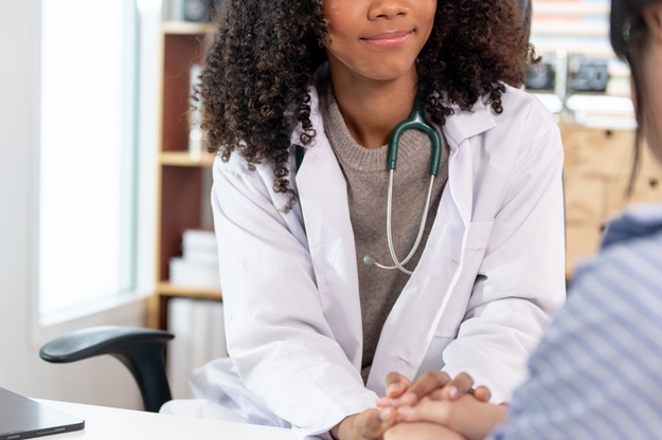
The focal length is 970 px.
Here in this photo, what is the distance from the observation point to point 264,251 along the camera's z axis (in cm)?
162

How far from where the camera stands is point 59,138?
2.86 meters

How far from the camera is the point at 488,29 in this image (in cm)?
173

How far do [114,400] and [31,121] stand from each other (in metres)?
1.00

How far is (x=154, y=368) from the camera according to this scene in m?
1.82

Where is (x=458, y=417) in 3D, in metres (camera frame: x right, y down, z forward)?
(0.14, 0.22, 1.13)

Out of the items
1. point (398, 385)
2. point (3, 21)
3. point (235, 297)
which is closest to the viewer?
point (398, 385)

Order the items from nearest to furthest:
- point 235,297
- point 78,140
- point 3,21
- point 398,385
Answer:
1. point 398,385
2. point 235,297
3. point 3,21
4. point 78,140

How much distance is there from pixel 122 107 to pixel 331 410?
2.10 meters

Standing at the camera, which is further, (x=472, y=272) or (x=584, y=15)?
(x=584, y=15)

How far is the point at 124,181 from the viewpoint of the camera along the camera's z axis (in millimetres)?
3209

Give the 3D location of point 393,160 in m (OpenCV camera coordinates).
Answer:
(0.11, -0.10, 1.68)

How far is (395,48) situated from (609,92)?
1.82 metres

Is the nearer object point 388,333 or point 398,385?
point 398,385

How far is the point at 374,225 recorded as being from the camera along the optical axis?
66.6 inches

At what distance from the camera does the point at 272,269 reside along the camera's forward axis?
1.59m

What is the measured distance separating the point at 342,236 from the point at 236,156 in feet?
0.84

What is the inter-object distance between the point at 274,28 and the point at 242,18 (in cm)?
12

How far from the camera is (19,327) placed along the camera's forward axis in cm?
261

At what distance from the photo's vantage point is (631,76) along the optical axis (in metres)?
0.92

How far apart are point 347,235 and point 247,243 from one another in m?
0.17

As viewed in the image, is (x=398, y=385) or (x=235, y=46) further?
(x=235, y=46)

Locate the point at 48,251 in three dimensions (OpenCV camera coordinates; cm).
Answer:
(-84, 9, 285)
